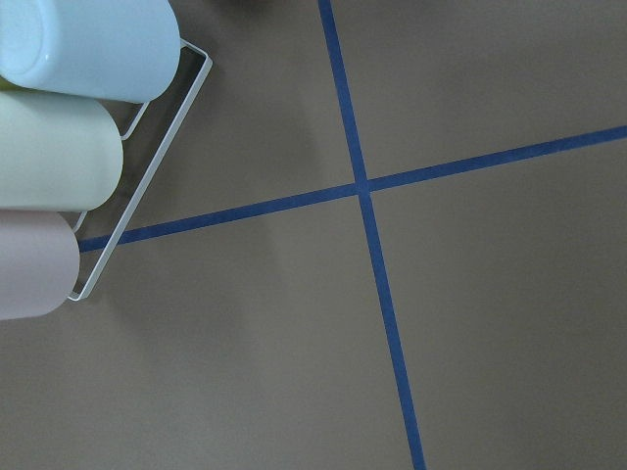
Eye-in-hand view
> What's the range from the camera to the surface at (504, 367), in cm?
37.3 centimeters
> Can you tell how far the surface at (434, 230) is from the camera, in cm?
37.1 centimeters
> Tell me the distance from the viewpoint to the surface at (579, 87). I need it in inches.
14.3 inches
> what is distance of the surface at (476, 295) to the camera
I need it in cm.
37.2 centimeters
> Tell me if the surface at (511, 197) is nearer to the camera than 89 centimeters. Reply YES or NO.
YES
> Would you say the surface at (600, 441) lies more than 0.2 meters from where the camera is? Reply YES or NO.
YES
